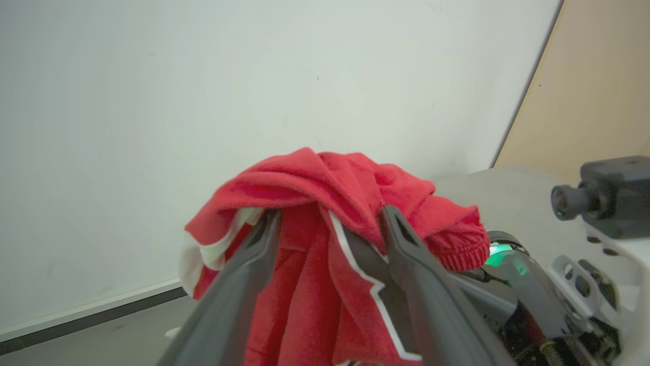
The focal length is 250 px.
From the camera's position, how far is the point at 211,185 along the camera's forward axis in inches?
24.08

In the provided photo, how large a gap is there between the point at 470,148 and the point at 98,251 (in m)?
1.561

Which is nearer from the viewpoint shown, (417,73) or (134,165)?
(134,165)

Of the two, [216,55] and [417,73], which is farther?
[417,73]

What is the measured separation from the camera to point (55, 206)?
1.471 feet

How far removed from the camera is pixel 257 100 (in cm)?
59.5

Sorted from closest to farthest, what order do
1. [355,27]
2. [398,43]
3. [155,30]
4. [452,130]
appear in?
[155,30] < [355,27] < [398,43] < [452,130]

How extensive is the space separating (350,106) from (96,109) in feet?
1.985

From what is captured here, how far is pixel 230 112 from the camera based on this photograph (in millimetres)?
570

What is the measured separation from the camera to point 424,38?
2.668 ft

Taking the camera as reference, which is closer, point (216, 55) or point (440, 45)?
point (216, 55)

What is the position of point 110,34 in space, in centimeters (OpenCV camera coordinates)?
(-36.6, -27.3, 40.2)

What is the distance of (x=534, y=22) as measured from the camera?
3.443 ft

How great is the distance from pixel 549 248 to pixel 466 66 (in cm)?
81.8

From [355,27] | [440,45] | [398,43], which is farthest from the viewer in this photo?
[440,45]

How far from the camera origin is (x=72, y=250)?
1.615 ft

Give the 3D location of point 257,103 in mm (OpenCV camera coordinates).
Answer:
(-163, -217, 598)

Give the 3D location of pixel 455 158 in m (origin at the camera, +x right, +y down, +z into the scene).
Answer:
(0.677, -0.185, 1.284)

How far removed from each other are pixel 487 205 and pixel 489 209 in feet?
0.094

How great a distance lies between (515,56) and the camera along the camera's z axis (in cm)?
106.3

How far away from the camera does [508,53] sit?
1.058 m

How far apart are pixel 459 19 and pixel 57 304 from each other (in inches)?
56.19

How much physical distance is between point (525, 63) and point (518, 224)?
935mm
